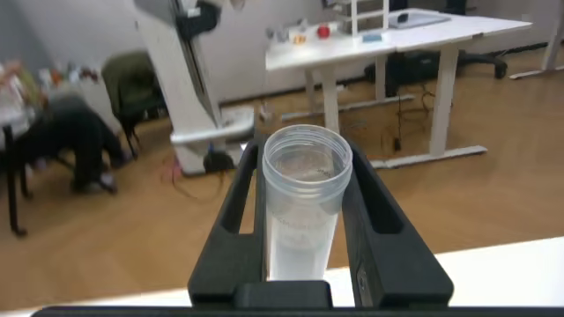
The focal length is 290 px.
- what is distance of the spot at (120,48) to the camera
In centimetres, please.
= 283.8
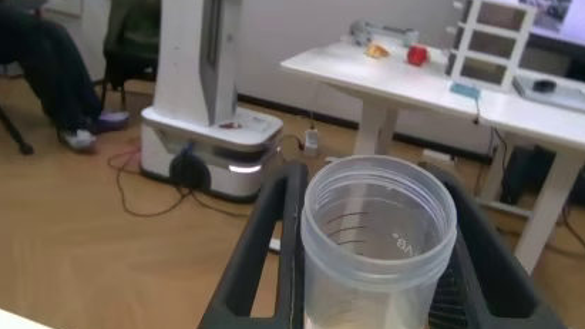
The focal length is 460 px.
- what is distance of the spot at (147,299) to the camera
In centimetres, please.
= 143.4
